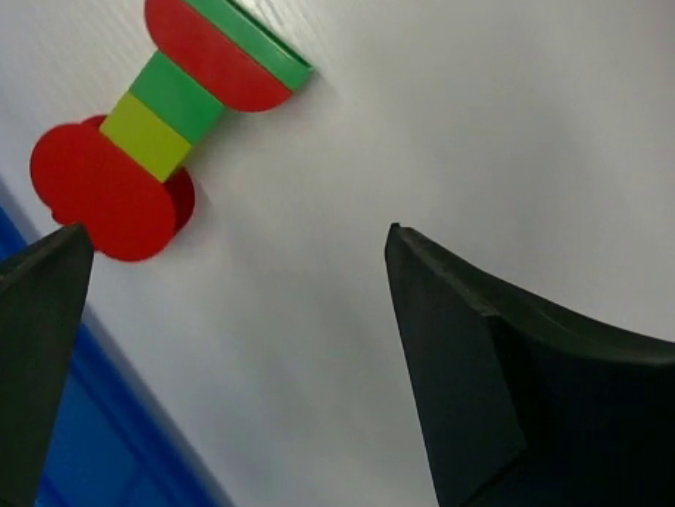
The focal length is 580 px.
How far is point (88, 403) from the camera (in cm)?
24.0
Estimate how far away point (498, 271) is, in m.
0.233
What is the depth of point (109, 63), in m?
0.238
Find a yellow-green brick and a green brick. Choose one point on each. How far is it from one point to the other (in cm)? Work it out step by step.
Yellow-green brick: at (151, 142), depth ~ 21.1 cm
Green brick: at (161, 87), depth ~ 20.6 cm
Offset in the image plane ~ 2.0 cm
Depth offset = 21.1 - 20.6 = 0.5 cm
Straight-line distance = sqrt(offset in the image plane**2 + depth offset**2) = sqrt(2.0**2 + 0.5**2) = 2.1 cm
